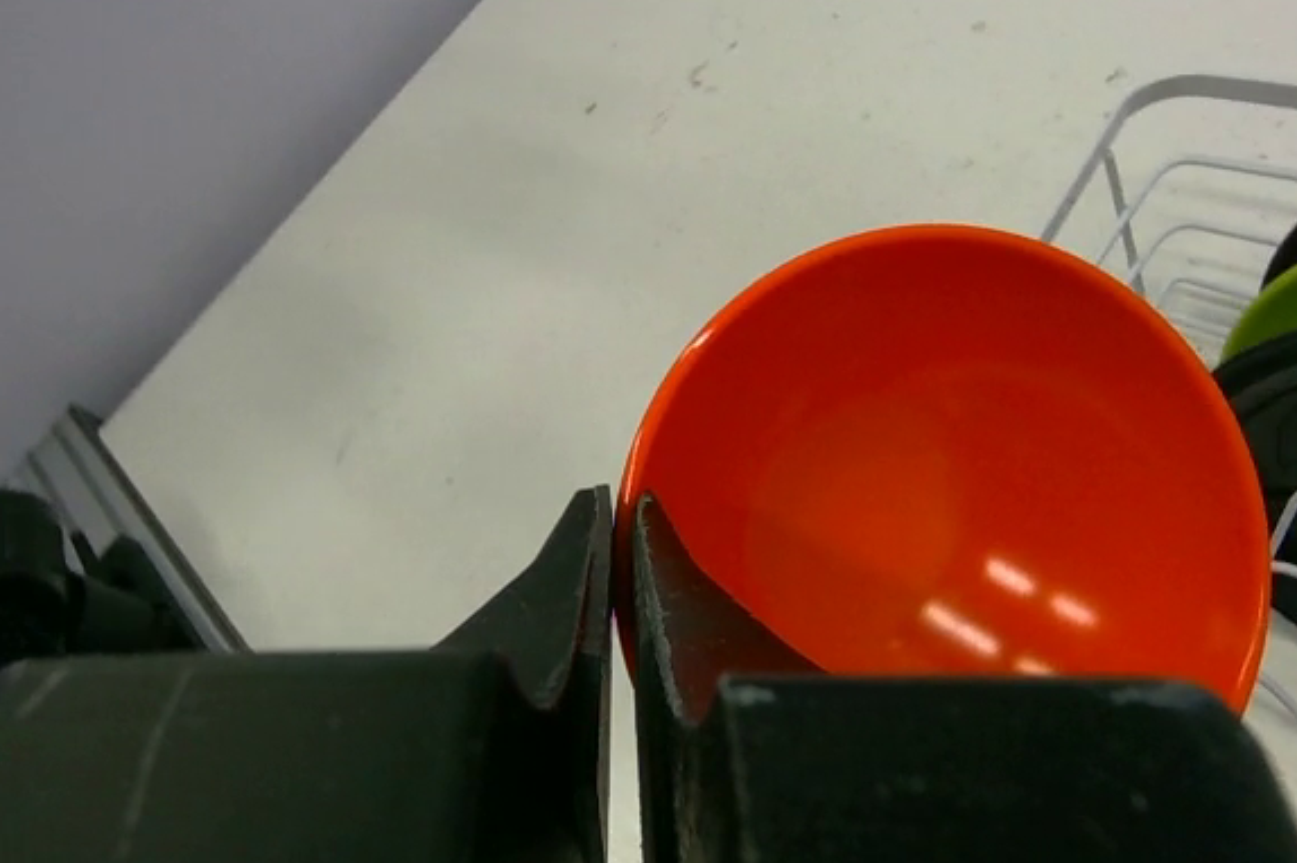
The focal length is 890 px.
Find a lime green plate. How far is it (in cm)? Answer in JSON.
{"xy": [1293, 301], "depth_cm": 25.3}
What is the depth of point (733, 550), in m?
0.172
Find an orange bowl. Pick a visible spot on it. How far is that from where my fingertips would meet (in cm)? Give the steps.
Where the fingertips would meet: pixel (617, 485), depth ≈ 14.9 cm
Orange bowl: pixel (941, 452), depth ≈ 18.1 cm
Ahead = object depth - fingertip depth = 18.1 - 14.9 = 3.2 cm
Right of the fingertips ≈ 6.6 cm
Down from the fingertips ≈ -0.3 cm
Total distance = √(ahead² + right² + down²) = √(3.2² + 6.6² + (-0.3)²) = 7.3 cm
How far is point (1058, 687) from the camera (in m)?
0.034
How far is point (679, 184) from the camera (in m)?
0.556
